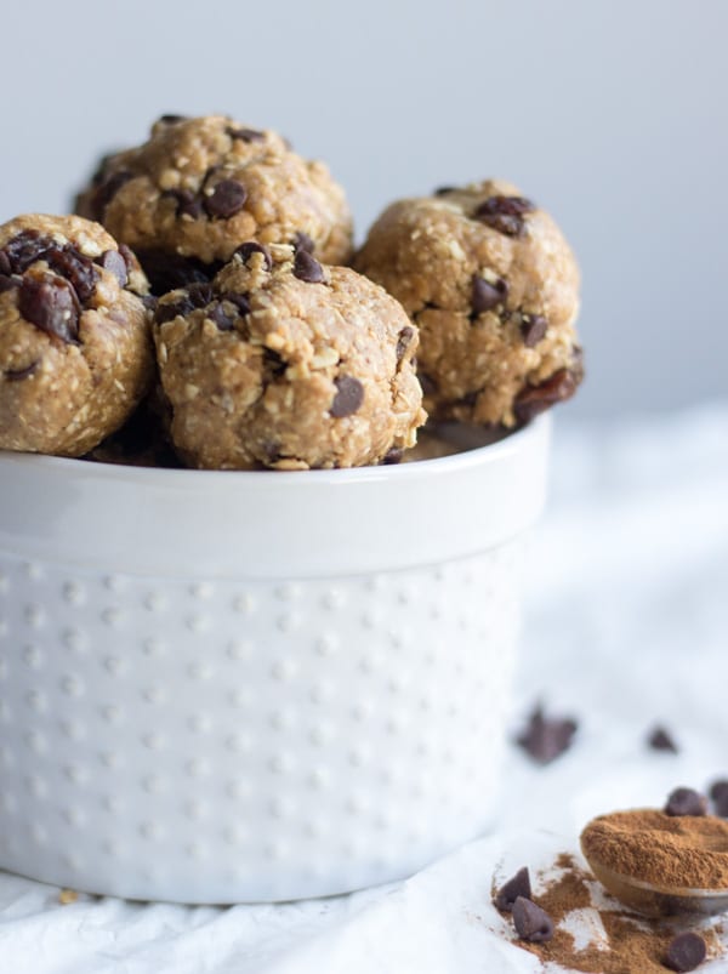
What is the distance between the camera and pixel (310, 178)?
12.5 inches
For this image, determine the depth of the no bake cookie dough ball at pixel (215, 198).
12.0 inches
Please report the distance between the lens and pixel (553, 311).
12.5 inches
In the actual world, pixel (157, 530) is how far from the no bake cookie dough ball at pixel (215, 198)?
2.1 inches
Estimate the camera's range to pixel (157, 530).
11.4 inches
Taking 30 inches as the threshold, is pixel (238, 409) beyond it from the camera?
nope
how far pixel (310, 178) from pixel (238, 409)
2.1 inches
